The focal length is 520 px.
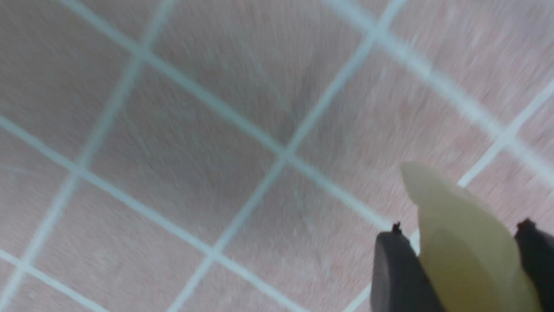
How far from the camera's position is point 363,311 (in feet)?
0.611

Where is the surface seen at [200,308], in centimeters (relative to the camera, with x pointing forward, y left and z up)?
(18.5, 2.7, -5.4)

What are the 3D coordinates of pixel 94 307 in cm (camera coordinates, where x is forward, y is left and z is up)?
(18.4, 6.4, -5.4)

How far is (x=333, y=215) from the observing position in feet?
0.566

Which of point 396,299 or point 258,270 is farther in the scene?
point 258,270

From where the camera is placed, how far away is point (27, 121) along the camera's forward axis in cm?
15.8

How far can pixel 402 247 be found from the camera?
104 mm

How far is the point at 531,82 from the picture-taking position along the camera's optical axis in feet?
0.514

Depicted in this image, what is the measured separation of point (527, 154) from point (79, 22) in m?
0.140

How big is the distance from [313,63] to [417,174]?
0.049 m

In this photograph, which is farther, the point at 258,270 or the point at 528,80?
the point at 258,270

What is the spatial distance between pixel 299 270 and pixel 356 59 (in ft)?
0.244

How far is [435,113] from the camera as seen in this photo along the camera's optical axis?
0.524 feet

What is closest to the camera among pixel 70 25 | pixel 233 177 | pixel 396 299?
pixel 396 299

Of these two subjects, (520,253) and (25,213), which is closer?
(520,253)

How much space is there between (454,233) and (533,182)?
2.86 inches

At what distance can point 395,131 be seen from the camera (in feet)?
0.531

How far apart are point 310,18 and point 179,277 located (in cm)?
9.7

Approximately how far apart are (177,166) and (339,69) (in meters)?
0.059

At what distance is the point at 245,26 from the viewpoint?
148mm

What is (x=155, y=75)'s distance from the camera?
153 millimetres

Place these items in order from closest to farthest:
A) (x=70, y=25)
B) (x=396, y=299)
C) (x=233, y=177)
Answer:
1. (x=396, y=299)
2. (x=70, y=25)
3. (x=233, y=177)

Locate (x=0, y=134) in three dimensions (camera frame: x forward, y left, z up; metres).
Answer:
(0.159, 0.086, 0.007)
